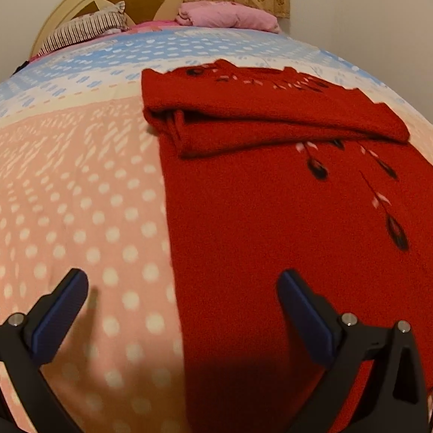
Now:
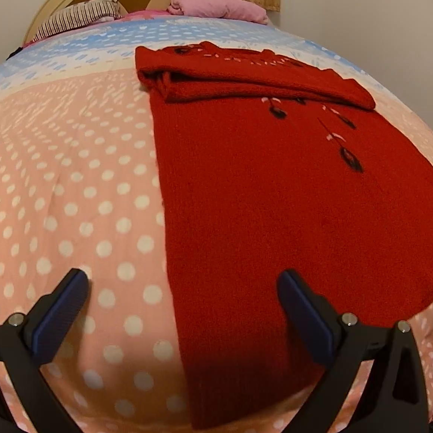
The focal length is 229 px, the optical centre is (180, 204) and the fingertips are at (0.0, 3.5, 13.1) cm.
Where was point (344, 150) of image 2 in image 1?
[390, 219]
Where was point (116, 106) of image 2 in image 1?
[118, 158]
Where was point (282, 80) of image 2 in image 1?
[315, 115]
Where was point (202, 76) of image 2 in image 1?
[222, 115]
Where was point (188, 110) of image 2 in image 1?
[208, 170]
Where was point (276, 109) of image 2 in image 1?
[316, 163]
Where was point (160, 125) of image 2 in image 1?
[174, 195]
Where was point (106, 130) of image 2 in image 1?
[105, 200]
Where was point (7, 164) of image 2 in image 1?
out of view
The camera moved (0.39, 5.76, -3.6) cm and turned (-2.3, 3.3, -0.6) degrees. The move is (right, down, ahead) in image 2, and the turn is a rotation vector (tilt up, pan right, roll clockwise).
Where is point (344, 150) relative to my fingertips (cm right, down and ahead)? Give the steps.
Match in image 1: (390, 219)
Lens distortion: too large to triangulate
Depth by eye ≈ 16.6 cm
Right of the camera ≈ 15.0 cm
Down from the camera ≈ -5.0 cm
Offset = (right, down, depth) − fingertips = (15.0, -5.0, 16.6) − (0.0, 3.5, 13.1) = (15.0, -8.5, 3.5) cm
If I closed now, would that point be between the fingertips? no
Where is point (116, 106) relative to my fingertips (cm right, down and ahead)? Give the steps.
Match in image 1: (118, 158)
Lens distortion: too large to triangulate
Depth by eye ≈ 22.7 cm
Right of the camera ≈ -7.0 cm
Down from the camera ≈ -10.8 cm
Offset = (right, down, depth) − fingertips = (-7.0, -10.8, 22.7) − (0.0, 3.5, 13.1) = (-7.0, -14.3, 9.6) cm
If I closed now, would that point be between the fingertips? no
